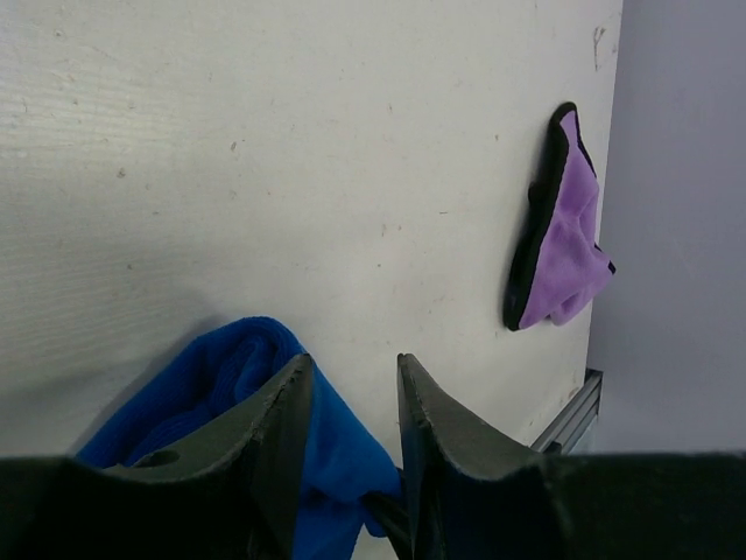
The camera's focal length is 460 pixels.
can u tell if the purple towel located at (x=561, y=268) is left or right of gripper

right

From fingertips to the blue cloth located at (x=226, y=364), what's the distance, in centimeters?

about 5.9 cm

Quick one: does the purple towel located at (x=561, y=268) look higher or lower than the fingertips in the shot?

higher

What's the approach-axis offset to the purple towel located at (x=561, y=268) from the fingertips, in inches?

about 7.3 in

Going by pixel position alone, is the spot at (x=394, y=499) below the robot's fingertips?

yes

